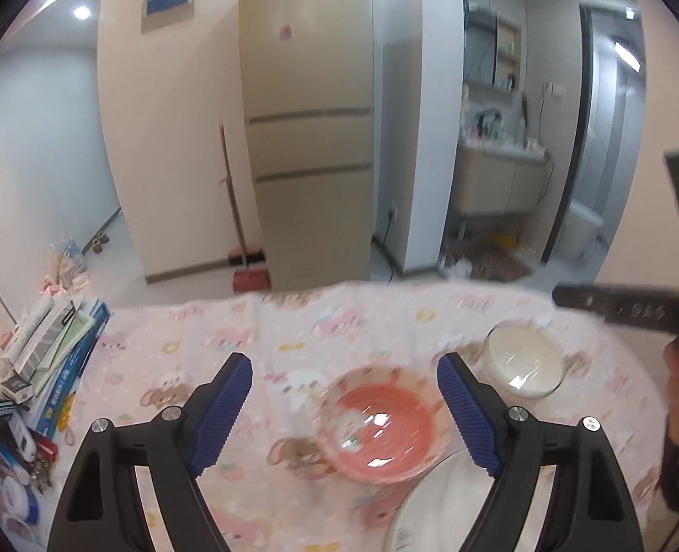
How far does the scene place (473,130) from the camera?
5.226 feet

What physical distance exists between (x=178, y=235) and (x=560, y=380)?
1862mm

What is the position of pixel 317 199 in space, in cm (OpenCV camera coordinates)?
(-9.5, -32.6, 117.4)

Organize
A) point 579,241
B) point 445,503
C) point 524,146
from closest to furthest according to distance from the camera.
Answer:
point 445,503 < point 524,146 < point 579,241

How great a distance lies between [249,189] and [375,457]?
1371 mm

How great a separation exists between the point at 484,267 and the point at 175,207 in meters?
2.034

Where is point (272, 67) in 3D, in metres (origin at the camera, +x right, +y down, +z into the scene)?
(-0.251, -0.767, 0.808)

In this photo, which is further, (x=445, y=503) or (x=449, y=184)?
(x=449, y=184)

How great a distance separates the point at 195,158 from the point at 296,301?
1.327m

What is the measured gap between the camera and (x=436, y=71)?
0.989 meters

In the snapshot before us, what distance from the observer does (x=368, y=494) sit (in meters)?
0.213

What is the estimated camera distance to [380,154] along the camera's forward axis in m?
1.643

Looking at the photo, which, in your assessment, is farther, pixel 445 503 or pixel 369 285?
pixel 369 285

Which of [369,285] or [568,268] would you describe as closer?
[369,285]

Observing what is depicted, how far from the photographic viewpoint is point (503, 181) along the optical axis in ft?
4.671

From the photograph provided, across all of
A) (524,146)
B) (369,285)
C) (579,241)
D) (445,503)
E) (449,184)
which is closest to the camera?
(445,503)

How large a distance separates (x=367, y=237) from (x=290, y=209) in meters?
0.408

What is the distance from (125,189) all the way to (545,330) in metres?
1.970

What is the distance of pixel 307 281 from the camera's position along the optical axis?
4.662 ft

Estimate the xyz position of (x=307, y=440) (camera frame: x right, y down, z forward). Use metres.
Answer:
(-0.035, 0.176, 0.264)

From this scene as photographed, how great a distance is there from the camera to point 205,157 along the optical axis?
132.6 centimetres

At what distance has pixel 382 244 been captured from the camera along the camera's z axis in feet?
6.206

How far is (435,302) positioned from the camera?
441mm
